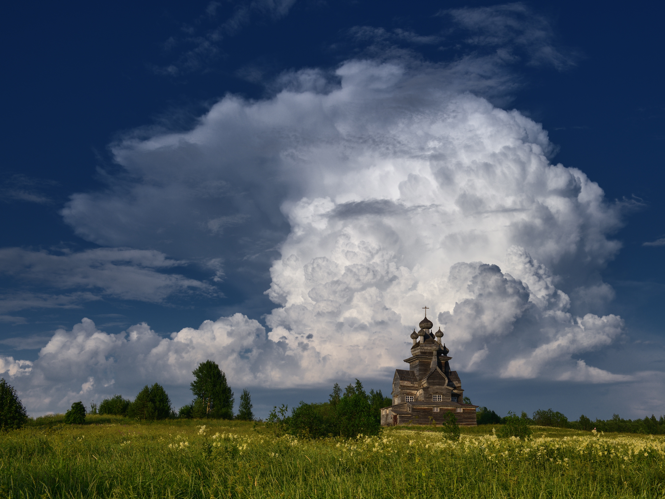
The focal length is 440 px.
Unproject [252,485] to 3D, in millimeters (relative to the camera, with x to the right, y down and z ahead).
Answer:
(-1309, 3920, 7249)

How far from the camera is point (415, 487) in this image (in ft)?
23.0

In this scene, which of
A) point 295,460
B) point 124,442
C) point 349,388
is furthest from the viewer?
point 349,388

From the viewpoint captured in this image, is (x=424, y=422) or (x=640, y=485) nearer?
(x=640, y=485)

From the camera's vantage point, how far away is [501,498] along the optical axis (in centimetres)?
645

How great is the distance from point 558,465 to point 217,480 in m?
7.59

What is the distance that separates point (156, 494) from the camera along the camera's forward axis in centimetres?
718

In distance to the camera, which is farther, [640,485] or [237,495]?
[640,485]

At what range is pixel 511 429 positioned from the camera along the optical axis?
966 inches

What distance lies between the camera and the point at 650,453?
11.0m

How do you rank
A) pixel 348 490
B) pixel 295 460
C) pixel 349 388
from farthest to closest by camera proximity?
pixel 349 388
pixel 295 460
pixel 348 490

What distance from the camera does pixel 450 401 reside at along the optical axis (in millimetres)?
56869

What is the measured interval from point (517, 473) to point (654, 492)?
8.55 ft

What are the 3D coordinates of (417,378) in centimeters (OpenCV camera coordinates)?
(1169, 1781, 5918)

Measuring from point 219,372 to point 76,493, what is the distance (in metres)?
59.5

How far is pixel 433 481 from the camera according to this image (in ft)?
23.1

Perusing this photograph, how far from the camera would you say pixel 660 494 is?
26.5ft

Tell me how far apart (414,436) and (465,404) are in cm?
3913

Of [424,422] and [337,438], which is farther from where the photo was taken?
[424,422]

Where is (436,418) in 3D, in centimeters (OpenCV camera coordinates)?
(1310, 2134, 5417)

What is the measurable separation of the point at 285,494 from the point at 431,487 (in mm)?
2414

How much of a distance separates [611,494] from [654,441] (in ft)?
24.8

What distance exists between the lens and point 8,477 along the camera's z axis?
801 centimetres
